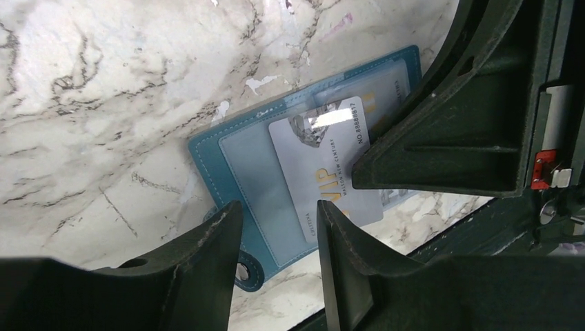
<question>The card holder at (232, 151) sideways from the fingers: how far in mm?</question>
<answer>27 millimetres left</answer>
<question>If the end effector travels 60 millimetres straight along where it's pointed, does it stop short of the white card?</question>
<answer>No</answer>
<question>Are the gripper and the white card aligned to within 10 millimetres?</question>
<answer>No</answer>
<question>How far ahead, along the approach direction, is the card holder at (232, 151) from the gripper fingers in mm?</question>
<answer>Approximately 32 millimetres</answer>
